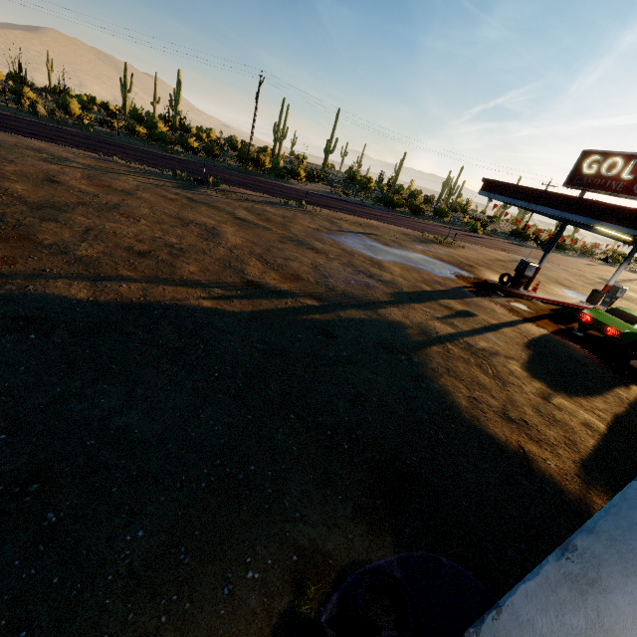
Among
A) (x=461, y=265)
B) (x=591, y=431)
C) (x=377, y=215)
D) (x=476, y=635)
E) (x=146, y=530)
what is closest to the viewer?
(x=476, y=635)

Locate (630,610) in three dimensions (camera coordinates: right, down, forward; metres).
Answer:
(1.41, 1.32, 1.43)

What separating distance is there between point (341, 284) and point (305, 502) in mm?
7931

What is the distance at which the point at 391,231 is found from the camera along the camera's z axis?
2288 centimetres

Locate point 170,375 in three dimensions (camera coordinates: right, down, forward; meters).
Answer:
(-2.41, 0.93, 5.19)

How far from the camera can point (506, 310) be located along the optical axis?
1359cm

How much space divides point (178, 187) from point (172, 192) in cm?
147

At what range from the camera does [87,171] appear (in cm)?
1493

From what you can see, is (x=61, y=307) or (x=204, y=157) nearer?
(x=61, y=307)

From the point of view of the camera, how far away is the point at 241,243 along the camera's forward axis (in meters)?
12.0

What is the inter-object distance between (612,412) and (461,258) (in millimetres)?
15100

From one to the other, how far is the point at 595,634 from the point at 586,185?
17.5 metres

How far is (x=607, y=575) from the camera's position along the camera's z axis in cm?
152

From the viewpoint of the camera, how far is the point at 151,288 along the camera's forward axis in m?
7.44

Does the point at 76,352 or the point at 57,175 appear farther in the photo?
the point at 57,175

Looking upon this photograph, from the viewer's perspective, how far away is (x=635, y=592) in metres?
1.43

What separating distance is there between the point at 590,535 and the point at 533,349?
33.9ft

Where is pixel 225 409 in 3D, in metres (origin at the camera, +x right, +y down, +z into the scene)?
(-1.41, 1.38, 4.84)

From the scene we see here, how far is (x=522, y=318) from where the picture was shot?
43.5ft

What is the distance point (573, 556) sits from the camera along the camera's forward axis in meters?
1.66

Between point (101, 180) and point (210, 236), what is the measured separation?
23.2ft

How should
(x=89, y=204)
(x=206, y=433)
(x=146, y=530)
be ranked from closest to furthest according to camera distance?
(x=146, y=530)
(x=206, y=433)
(x=89, y=204)

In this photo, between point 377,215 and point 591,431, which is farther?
point 377,215
